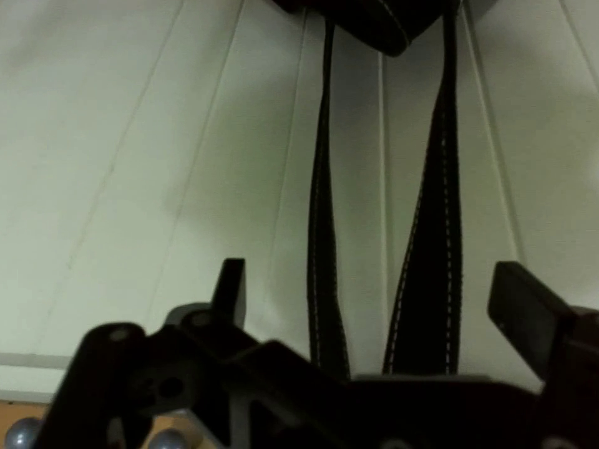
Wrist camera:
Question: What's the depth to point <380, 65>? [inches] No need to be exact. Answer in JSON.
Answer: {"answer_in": 17}

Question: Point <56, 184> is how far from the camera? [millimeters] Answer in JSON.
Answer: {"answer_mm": 423}

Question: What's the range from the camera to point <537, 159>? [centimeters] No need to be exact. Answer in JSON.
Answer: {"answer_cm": 34}

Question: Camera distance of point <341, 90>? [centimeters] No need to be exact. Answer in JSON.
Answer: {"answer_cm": 43}

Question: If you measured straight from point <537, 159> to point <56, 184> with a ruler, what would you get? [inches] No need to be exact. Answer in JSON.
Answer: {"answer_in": 16}

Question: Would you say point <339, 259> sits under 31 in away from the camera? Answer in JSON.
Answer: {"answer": true}

